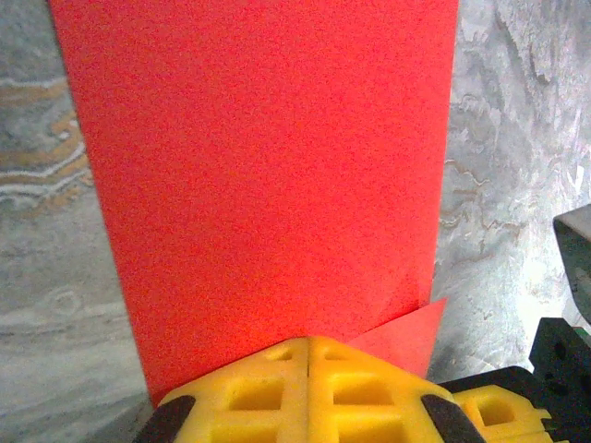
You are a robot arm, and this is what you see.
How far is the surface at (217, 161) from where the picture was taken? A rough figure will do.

7 centimetres

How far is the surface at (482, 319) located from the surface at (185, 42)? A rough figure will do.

20 centimetres

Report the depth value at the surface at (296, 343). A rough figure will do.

9 centimetres

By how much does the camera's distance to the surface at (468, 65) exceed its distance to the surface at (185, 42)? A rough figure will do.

6 centimetres

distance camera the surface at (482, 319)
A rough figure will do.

19 centimetres

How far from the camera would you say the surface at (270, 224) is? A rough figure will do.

8 centimetres

